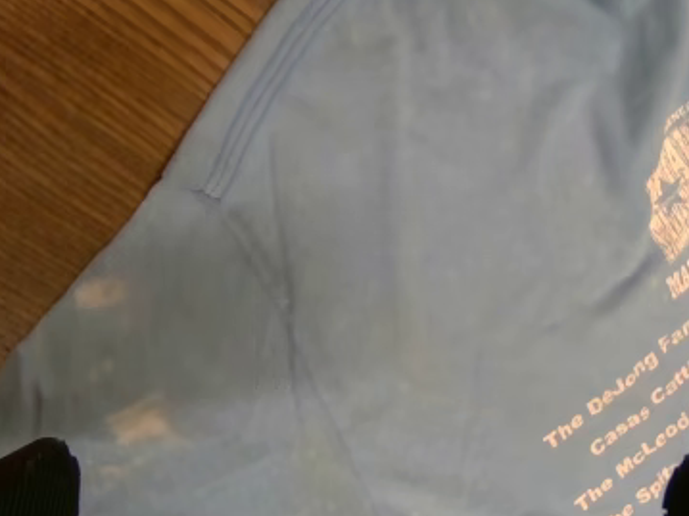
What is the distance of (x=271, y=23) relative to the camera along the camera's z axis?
236 millimetres

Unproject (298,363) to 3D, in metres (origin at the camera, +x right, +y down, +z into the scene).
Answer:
(-0.018, 0.043, 0.256)

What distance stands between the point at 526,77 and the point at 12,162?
0.660 feet

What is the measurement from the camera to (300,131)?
9.54 inches

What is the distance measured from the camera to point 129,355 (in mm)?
243

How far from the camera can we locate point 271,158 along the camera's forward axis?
24.1 centimetres

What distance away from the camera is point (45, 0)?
219mm

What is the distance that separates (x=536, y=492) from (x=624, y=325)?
0.290 feet

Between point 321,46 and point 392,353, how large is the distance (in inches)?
4.99

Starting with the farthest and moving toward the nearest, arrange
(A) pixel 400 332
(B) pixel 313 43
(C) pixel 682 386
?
(C) pixel 682 386 → (A) pixel 400 332 → (B) pixel 313 43

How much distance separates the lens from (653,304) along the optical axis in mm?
285

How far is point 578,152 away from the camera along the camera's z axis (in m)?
0.27

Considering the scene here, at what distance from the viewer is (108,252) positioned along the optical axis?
23.6 cm

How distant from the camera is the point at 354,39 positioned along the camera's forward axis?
0.24 metres

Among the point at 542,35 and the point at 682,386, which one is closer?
the point at 542,35

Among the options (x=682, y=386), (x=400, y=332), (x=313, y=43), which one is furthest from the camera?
(x=682, y=386)

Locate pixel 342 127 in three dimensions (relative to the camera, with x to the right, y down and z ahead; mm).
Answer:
(0, -51, 245)

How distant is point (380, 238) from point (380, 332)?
0.04 metres

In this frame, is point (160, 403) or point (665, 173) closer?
point (160, 403)

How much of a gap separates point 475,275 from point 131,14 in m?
0.17

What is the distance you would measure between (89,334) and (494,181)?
6.75 inches

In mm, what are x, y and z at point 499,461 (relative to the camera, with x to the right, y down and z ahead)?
(71, 93, 281)

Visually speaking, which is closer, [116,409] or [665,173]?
[116,409]
